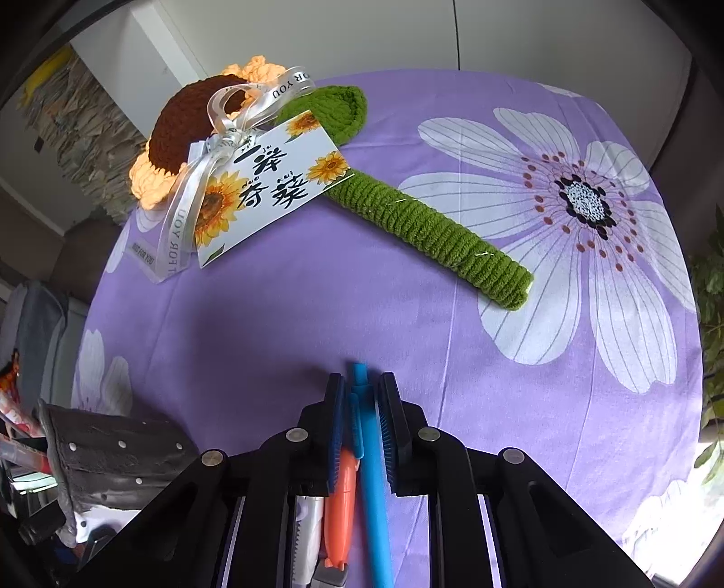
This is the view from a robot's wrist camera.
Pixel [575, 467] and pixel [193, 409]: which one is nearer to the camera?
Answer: Weighing pixel [575, 467] against pixel [193, 409] for camera distance, the nearer is pixel [575, 467].
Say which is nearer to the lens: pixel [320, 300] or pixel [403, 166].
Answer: Looking at pixel [320, 300] and pixel [403, 166], the camera sits closer to pixel [320, 300].
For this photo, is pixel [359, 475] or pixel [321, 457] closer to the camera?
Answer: Of pixel [359, 475] and pixel [321, 457], nearest the camera position is pixel [321, 457].
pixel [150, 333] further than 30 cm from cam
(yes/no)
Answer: No.
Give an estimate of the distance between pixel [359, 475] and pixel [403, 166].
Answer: Measured point to point, pixel [359, 475] and pixel [403, 166] are 19 cm apart.
